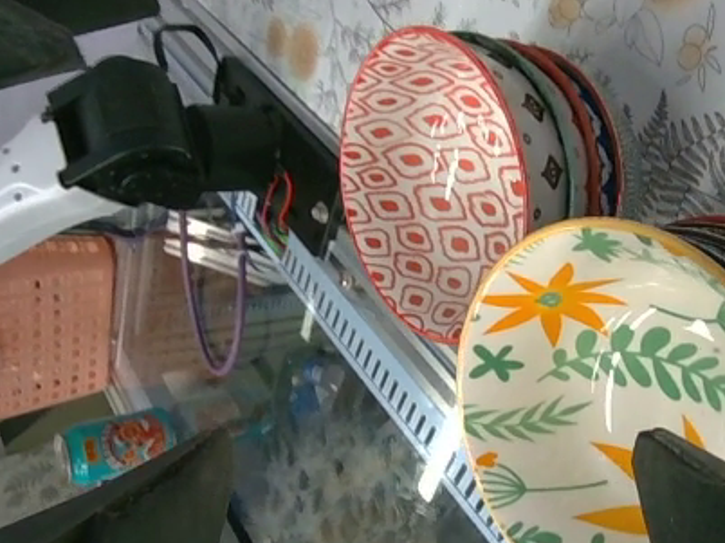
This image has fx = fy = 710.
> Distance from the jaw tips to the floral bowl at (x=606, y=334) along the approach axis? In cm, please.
7.4
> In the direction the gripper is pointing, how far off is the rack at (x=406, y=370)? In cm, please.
19.6
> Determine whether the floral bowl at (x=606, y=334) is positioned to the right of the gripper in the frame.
Yes
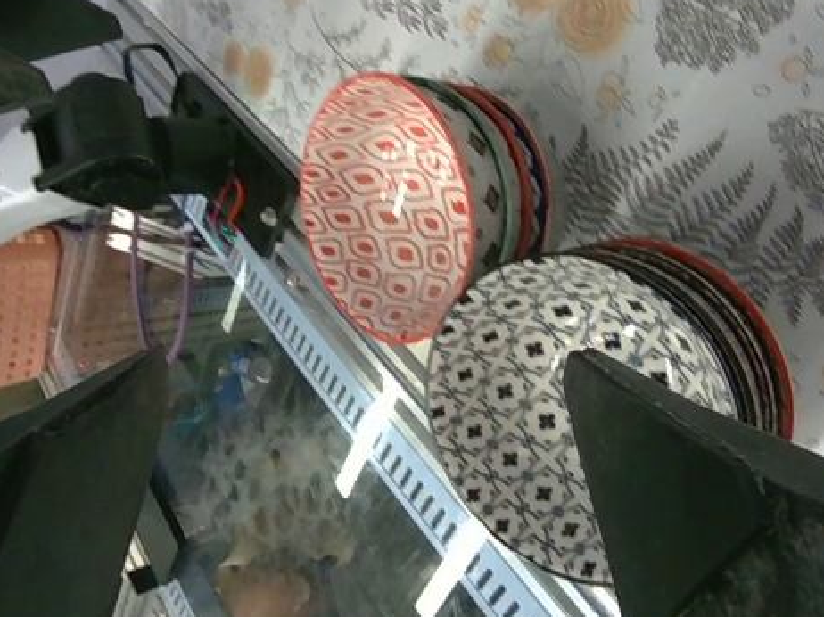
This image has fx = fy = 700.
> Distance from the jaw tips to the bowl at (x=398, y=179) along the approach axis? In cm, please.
17.5
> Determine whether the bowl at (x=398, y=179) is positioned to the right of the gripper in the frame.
Yes
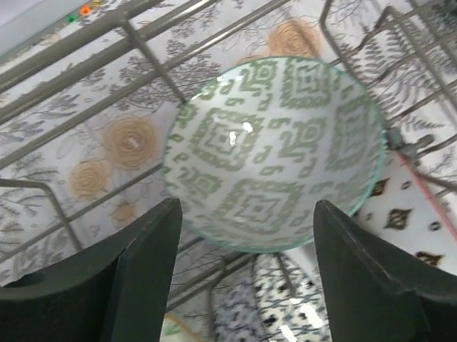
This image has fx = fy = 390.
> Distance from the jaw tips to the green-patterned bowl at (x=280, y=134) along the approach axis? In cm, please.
9.0
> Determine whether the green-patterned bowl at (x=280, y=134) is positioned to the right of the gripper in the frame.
Yes
